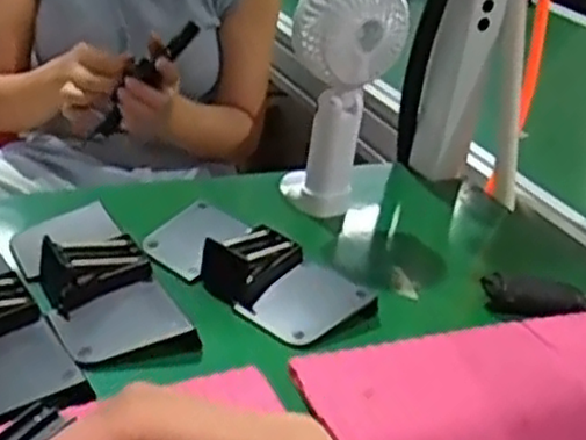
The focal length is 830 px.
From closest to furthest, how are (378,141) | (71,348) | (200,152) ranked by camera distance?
(71,348)
(378,141)
(200,152)

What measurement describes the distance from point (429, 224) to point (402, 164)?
0.076 metres

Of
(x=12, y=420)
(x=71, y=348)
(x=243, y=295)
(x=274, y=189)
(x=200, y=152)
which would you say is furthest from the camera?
(x=200, y=152)

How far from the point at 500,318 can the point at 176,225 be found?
0.241m

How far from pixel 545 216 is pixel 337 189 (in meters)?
0.209

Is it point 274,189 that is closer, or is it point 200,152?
point 274,189

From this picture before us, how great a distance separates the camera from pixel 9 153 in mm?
1020

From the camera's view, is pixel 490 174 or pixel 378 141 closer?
pixel 490 174

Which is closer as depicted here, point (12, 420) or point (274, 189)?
point (12, 420)

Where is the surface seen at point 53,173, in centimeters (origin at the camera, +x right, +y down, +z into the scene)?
(-29.3, -5.7, 103.0)

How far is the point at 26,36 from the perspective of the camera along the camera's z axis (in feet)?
3.390

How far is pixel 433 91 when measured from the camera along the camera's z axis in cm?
76.2

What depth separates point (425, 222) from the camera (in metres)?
0.768

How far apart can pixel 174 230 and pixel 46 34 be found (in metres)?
0.533

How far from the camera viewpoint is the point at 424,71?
762 millimetres

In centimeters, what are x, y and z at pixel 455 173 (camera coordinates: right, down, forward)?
(15.4, -4.4, 79.0)

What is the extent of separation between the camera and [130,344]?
484 millimetres

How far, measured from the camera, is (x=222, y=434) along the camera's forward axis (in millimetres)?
232

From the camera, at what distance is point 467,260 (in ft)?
2.244

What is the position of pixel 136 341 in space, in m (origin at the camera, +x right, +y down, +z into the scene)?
(-0.091, 0.071, 0.486)

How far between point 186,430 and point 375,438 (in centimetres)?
23.1

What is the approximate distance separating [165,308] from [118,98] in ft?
1.319

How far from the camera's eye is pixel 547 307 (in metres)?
0.585
